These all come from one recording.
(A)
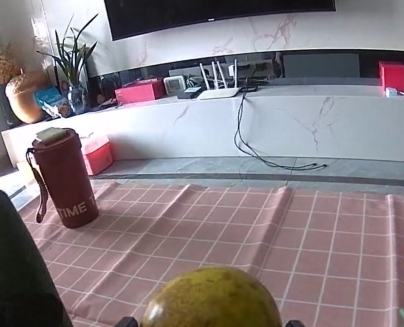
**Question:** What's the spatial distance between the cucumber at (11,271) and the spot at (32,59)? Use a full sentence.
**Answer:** Measured in 3D, the distance from the cucumber at (11,271) to the spot at (32,59) is 262 cm.

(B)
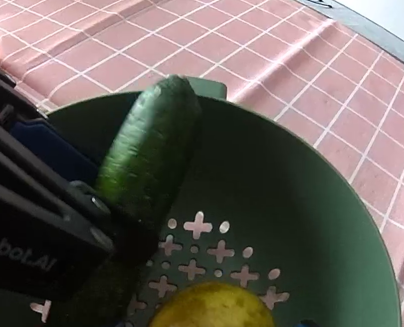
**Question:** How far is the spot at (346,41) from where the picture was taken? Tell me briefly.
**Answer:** The spot at (346,41) sits 41 cm from the camera.

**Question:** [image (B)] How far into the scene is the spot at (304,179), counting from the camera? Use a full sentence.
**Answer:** From the lens, the spot at (304,179) is about 18 cm away.

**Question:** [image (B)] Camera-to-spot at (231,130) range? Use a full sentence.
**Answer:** The spot at (231,130) appears at a camera distance of 19 cm.

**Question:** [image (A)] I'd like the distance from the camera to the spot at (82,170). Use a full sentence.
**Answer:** The distance between the lens and the spot at (82,170) is 59 cm.

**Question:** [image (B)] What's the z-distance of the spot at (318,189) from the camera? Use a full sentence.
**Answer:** From the lens, the spot at (318,189) is about 17 cm away.

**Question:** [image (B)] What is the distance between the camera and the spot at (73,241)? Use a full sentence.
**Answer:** Relative to the camera, the spot at (73,241) sits at a depth of 8 cm.

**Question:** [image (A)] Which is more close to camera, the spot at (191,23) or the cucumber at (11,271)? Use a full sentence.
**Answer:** Of the spot at (191,23) and the cucumber at (11,271), the shallower in depth is the cucumber at (11,271).

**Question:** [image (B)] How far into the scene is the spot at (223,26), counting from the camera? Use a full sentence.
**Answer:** The range from the camera to the spot at (223,26) is 38 cm.

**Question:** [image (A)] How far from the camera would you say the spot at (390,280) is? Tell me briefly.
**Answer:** The depth of the spot at (390,280) is 36 cm.

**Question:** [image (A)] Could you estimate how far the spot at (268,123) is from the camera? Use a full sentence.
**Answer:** The camera's distance to the spot at (268,123) comes out to 173 cm.

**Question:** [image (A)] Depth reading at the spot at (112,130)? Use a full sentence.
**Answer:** The estimated depth of the spot at (112,130) from the camera is 207 cm.

